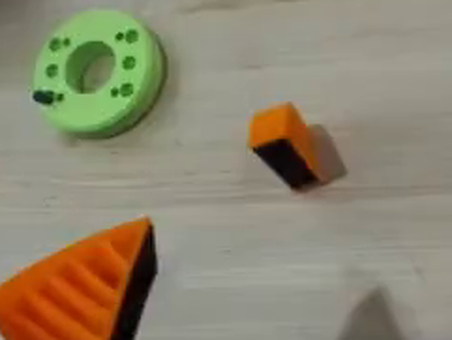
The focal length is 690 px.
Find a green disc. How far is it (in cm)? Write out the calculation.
Location: (100, 44)
Opposite edges: (51, 122), (145, 28)
Span in pixels = sqrt((145 - 51)**2 + (122 - 28)**2) = 133 px
True span ~ 8.8 cm
Depth = focal length * true span / span in pixels = 690 * 8.8 / 133 = 45.7 cm
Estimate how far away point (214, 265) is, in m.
0.42
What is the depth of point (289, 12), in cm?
45.3
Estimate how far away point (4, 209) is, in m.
0.47
